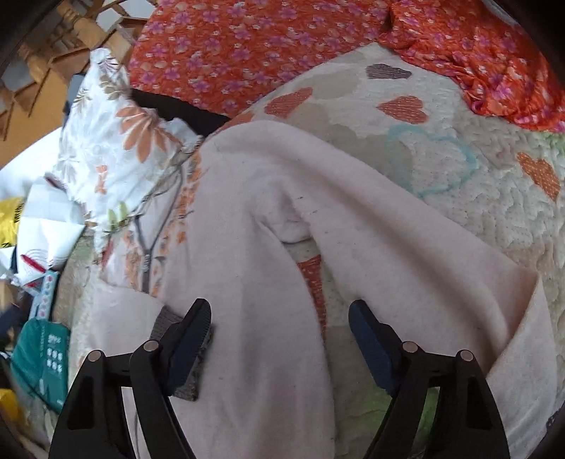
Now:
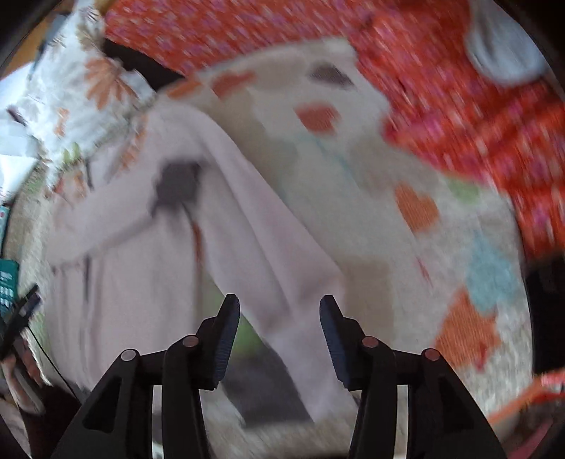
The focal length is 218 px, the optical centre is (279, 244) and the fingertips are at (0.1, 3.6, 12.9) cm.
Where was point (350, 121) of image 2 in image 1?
[436, 104]
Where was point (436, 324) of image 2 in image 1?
out of view
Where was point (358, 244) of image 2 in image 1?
[518, 228]
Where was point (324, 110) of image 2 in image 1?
[405, 101]
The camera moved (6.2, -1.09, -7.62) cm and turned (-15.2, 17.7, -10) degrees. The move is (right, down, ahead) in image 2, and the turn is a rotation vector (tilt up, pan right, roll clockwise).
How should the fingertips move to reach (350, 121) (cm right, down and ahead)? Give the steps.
In image 1: (436, 104)
Lens distortion: too large to triangulate
Estimated depth ≈ 24.4 cm
Right of the camera ≈ 9.5 cm
Down from the camera ≈ -16.1 cm
Offset = (right, down, depth) - fingertips = (9.5, -16.1, 24.4) - (0.1, 3.6, 12.9) = (9.4, -19.7, 11.5) cm
Would closing now pinch that exact spot? no
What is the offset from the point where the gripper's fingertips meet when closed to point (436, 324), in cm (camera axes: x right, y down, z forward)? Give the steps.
In image 1: out of view, so can't triangulate
Estimated depth ≈ 16.2 cm
Right of the camera ≈ 15.4 cm
Down from the camera ≈ 7.9 cm
Offset = (right, down, depth) - fingertips = (15.4, 7.9, 16.2) - (0.1, 3.6, 12.9) = (15.3, 4.3, 3.3) cm
Would closing now pinch that exact spot? no
